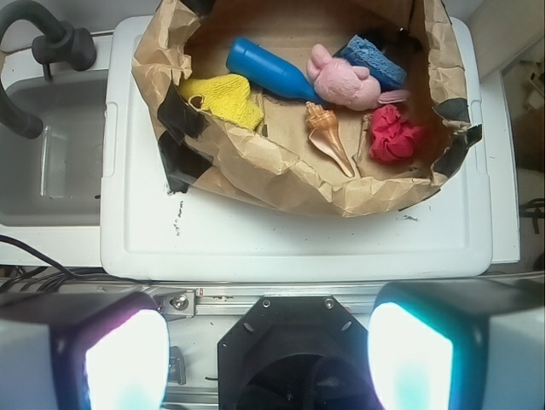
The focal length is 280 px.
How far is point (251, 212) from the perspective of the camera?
0.296 meters

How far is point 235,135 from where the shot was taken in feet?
0.628

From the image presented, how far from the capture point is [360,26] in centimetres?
29.3

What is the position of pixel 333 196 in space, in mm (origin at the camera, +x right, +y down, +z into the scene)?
(51, -9, 193)

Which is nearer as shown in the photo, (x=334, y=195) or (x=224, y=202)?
(x=334, y=195)

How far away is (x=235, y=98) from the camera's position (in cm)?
27.8

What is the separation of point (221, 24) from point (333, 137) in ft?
0.578

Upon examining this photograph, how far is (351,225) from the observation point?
0.294m

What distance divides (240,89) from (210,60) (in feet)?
0.210

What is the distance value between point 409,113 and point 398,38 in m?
0.086

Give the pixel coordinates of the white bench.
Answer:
[282,243]

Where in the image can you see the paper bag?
(282, 174)

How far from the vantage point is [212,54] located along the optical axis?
309 mm

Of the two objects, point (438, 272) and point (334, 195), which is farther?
point (438, 272)

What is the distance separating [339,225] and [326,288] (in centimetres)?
6.7

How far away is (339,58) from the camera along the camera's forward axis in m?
0.268

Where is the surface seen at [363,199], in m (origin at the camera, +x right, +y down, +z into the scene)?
(0.072, -0.007, 0.194)

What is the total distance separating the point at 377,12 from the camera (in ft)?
0.910
